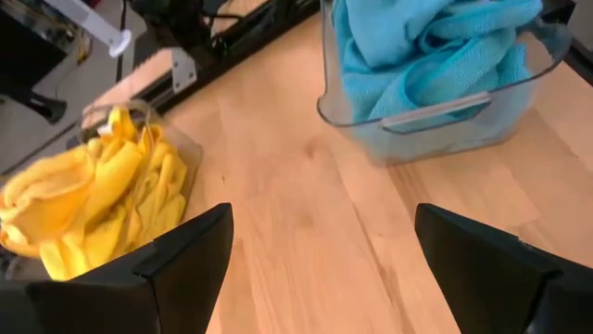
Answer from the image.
[request] Dragging the turquoise towel at (429, 51) to the right in the image: away from the centre or toward the centre?
[reply] away from the centre
[request] Suppose the photo fades out column by column, beginning on the right. Is the turquoise towel at (429, 51) gone before the middle of the picture?
[reply] yes
